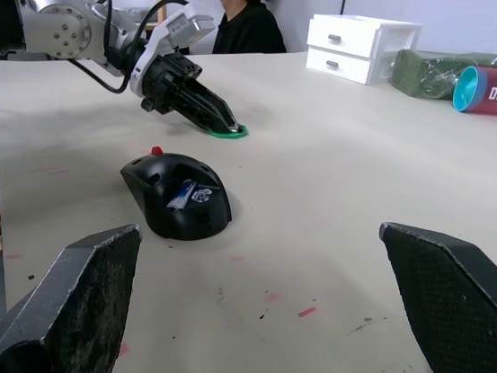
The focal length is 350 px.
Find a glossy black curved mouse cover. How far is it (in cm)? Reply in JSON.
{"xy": [154, 177], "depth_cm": 24.7}
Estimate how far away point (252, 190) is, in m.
0.293
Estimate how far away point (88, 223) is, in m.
0.244
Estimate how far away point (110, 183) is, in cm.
29.3
